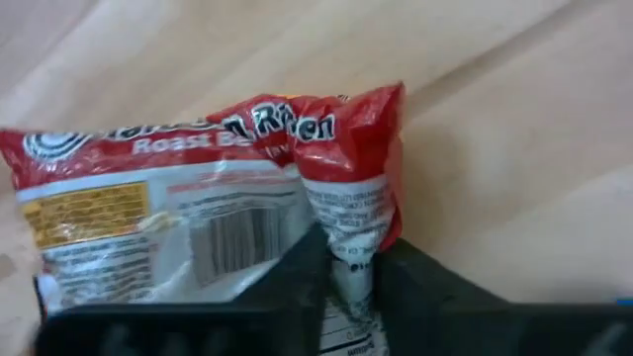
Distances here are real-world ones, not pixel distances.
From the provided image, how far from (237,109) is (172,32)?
0.132 ft

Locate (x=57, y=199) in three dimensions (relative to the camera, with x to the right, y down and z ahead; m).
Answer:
(-0.068, 0.005, 0.083)

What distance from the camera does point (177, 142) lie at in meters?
0.09

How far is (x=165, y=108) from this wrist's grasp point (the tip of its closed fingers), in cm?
7.8

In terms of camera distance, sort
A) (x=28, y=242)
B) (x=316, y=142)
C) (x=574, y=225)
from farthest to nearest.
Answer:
(x=28, y=242) → (x=574, y=225) → (x=316, y=142)

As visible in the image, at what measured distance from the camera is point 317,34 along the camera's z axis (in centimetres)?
9.6

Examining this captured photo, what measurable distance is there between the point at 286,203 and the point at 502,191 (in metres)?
0.07

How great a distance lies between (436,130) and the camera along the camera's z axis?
0.10 meters

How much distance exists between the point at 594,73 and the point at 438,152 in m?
0.04

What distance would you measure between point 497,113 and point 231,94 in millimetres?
83

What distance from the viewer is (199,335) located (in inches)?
1.40

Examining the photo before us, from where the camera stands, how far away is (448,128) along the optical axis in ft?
0.32

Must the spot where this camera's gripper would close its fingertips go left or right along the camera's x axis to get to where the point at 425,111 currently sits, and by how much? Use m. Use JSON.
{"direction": "right", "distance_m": 0.022}

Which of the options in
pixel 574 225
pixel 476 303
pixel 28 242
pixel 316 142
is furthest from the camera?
pixel 28 242

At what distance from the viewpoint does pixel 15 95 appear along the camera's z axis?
12.0 centimetres

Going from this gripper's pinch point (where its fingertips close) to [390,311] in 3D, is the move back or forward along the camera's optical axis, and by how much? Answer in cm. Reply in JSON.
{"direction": "back", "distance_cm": 3.0}

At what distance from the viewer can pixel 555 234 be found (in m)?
0.10

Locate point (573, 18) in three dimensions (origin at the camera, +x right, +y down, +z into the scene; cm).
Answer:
(6.7, -4.3, 8.4)

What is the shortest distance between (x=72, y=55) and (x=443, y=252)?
146 mm

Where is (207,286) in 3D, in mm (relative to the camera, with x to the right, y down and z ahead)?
(-32, 30, 91)

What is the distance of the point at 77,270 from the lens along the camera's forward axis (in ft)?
0.28

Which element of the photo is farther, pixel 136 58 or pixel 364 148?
pixel 136 58

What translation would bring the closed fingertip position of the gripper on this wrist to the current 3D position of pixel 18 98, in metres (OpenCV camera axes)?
(-0.124, -0.050, 0.011)

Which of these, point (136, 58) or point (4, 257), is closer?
point (136, 58)

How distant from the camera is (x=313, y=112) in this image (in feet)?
0.26

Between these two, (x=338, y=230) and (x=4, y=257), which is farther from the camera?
(x=4, y=257)
